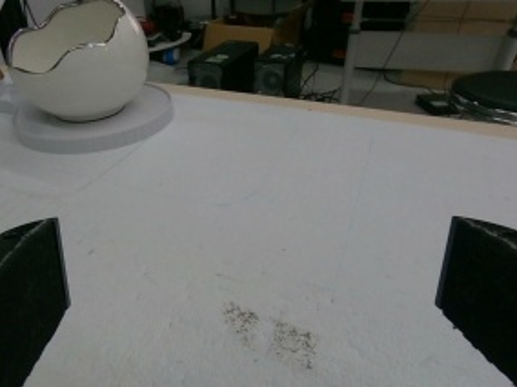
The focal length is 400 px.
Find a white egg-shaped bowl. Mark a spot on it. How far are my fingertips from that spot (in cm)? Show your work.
Where the fingertips would meet: at (240, 240), depth ≈ 11.2 cm
White egg-shaped bowl: at (77, 57), depth ≈ 33.2 cm
Forward = object depth - fingertip depth = 33.2 - 11.2 = 22.0 cm
Right of the fingertips ≈ -12.0 cm
Down from the fingertips ≈ -14.2 cm
Distance = √(forward² + right² + down²) = √(22.0² + (-12.0)² + (-14.2)²) = 28.8 cm
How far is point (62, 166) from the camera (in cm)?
35.0
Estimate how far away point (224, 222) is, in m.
0.28
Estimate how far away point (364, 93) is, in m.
2.15
